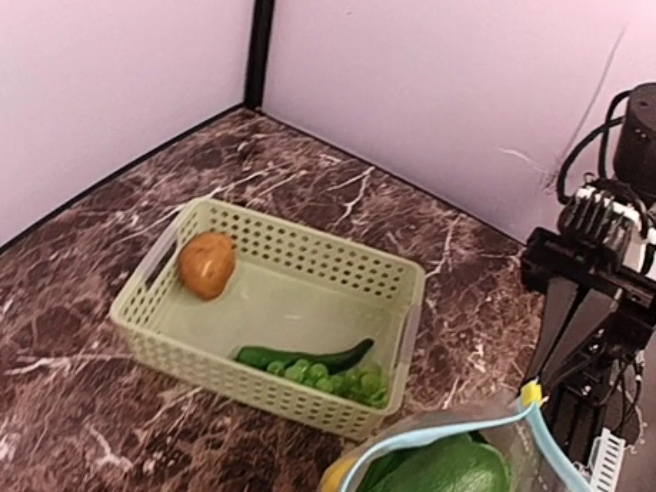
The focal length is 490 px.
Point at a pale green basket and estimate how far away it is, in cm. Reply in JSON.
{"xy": [310, 291], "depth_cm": 61.6}
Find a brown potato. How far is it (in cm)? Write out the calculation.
Location: (206, 259)
Edge pixels: (207, 232), (207, 299)
Span in the image = 299 − 232 = 67 px
Actual span ≈ 8.1 cm
Depth = focal length × actual span / span in the image = 490 × 8.1 / 67 = 59.2 cm
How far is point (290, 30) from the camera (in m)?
0.836
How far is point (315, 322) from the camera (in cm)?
58.5
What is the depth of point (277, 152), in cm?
81.5
